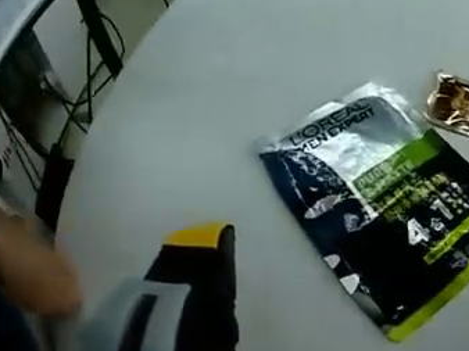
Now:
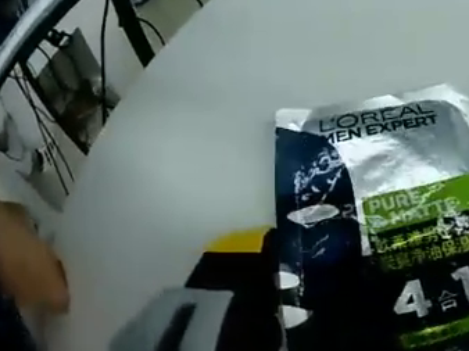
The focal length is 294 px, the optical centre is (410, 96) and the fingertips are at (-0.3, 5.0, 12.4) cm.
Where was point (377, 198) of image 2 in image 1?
[361, 177]
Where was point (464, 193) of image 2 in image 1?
[415, 155]
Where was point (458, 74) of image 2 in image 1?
[394, 76]
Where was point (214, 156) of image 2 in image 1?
[204, 151]
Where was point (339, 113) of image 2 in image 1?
[301, 126]
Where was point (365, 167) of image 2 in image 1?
[342, 160]
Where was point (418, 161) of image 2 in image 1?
[375, 144]
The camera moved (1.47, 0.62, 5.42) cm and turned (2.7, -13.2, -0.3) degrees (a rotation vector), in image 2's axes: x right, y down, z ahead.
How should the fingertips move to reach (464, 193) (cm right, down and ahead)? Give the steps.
Match in image 1: (415, 155)
Lens distortion: too large to triangulate
Depth by eye ≈ 13.1 cm
Right of the camera ≈ 2.5 cm
Down from the camera ≈ 4.6 cm
From the fingertips = (right, down, depth) - fingertips = (2.5, 4.6, 13.1) - (-0.3, 5.0, 12.4) = (2.8, -0.4, 0.7) cm
Would closing now pinch that exact spot? maybe
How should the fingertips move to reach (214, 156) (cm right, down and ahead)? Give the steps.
Match in image 1: (204, 151)
Lens distortion: large, but it has little effect on this depth
With the camera's turn undone = (204, 151) rotated by (-2.7, 13.2, 0.3) degrees = (291, 157)
Shift in x = 291 - 214 = 77 px
Pixels from centre = 291 - 410 = -119 px
Depth = (focal length · move right - pixels from centre · move ahead) / shift = (294 · 1.47 - (-119) · 5.42) / 77 = (432.18 - (-644.98)) / 77 = 1077.16 / 77 = 14.0 cm
Right of the camera ≈ -11.4 cm
Down from the camera ≈ 3.5 cm
From the fingertips = (right, down, depth) - fingertips = (-11.4, 3.5, 14.0) - (-0.3, 5.0, 12.4) = (-11.1, -1.5, 1.6) cm
Would closing now pinch that exact spot? no
